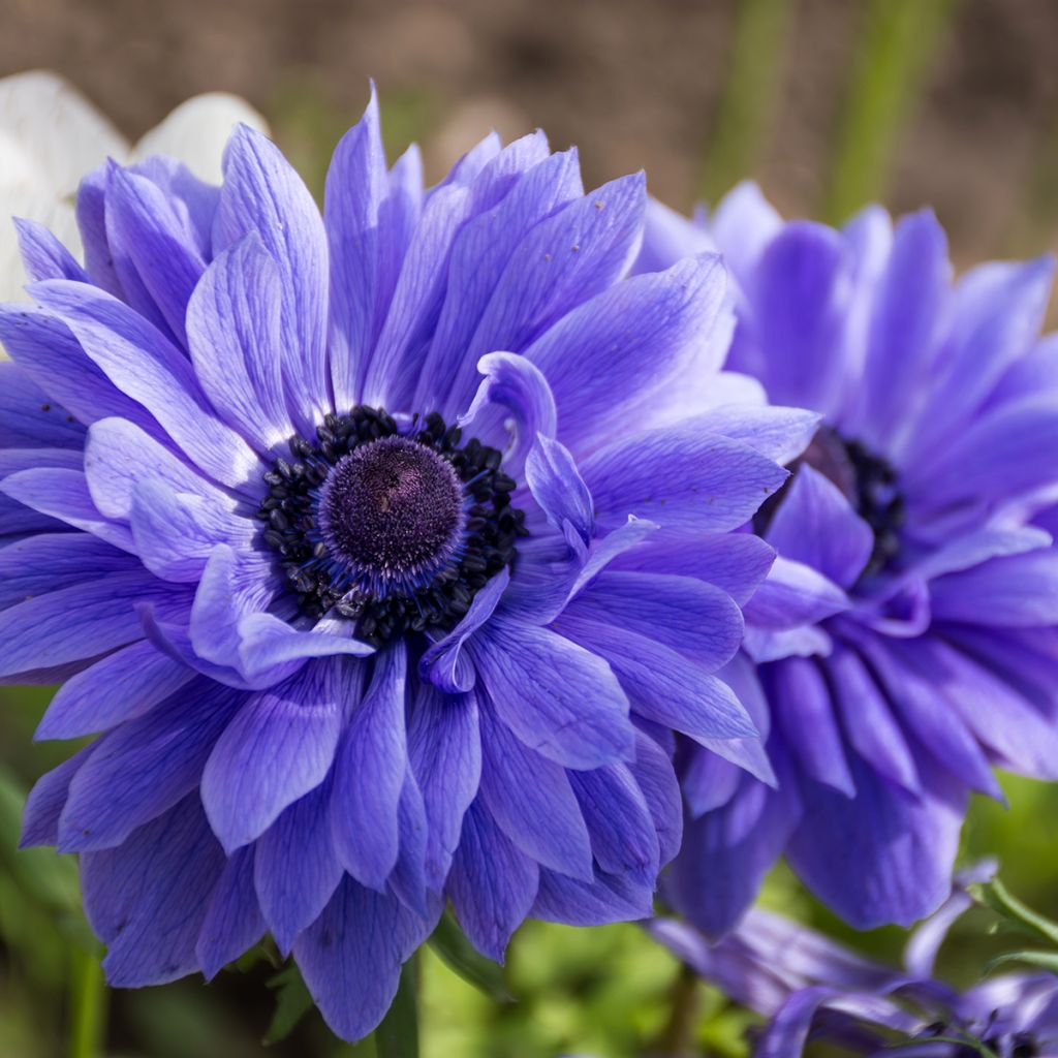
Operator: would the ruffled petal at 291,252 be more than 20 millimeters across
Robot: No.
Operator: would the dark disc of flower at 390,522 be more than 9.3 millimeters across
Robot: Yes.
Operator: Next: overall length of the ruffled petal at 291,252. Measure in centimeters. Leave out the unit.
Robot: 2.5
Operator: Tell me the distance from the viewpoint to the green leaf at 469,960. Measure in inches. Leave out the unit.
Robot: 6.8
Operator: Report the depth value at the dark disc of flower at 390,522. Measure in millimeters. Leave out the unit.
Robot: 181
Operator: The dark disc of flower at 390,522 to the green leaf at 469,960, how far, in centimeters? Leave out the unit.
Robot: 3.8
